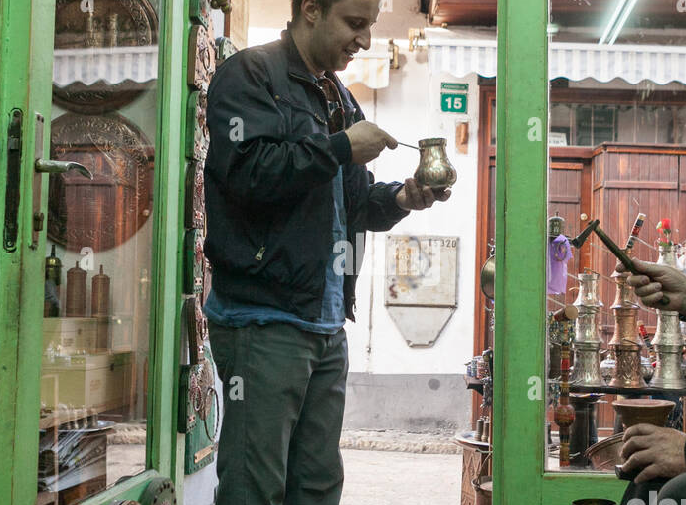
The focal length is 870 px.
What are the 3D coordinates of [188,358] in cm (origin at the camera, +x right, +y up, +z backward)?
(-49, -34, -278)

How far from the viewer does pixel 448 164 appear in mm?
2310

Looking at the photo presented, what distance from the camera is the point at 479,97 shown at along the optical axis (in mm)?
6761

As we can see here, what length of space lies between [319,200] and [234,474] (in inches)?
27.3

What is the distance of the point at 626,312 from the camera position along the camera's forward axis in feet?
8.56

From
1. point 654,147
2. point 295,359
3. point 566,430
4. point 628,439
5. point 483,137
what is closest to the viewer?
point 628,439

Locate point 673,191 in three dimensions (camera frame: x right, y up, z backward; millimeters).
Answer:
(1217, 224, -3158)

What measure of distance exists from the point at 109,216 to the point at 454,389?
484 centimetres

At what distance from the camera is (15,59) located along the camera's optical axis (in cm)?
170

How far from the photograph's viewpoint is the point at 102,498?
2210mm

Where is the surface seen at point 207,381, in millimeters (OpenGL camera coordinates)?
(-481, -459, -3092)

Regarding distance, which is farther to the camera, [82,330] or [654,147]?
[654,147]

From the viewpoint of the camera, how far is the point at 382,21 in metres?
7.04

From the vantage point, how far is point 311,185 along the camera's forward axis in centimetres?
202

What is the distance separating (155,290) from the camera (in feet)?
8.71

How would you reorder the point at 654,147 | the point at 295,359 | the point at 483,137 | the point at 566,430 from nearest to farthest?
the point at 295,359 → the point at 566,430 → the point at 654,147 → the point at 483,137

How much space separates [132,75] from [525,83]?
112 cm

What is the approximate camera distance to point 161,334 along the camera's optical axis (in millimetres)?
2642

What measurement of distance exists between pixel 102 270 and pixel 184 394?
1.97ft

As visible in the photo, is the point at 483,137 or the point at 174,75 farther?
the point at 483,137

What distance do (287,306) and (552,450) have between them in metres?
0.92

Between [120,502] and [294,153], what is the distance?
39.3 inches

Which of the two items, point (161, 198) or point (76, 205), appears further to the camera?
point (161, 198)
